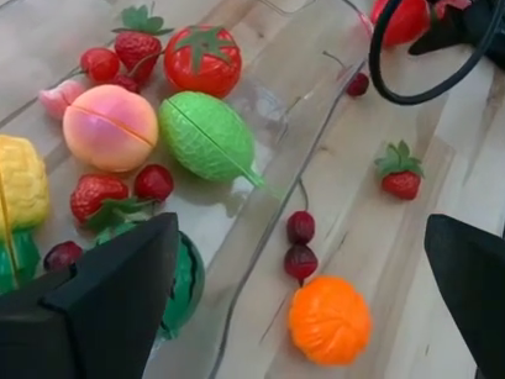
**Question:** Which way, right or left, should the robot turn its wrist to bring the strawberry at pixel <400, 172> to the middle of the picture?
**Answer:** right

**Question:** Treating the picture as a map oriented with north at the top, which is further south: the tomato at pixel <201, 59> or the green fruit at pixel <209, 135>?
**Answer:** the green fruit

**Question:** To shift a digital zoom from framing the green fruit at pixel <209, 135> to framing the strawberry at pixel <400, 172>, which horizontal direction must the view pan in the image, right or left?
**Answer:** right

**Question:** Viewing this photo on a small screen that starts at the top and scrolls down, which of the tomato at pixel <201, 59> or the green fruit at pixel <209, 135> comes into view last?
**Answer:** the green fruit

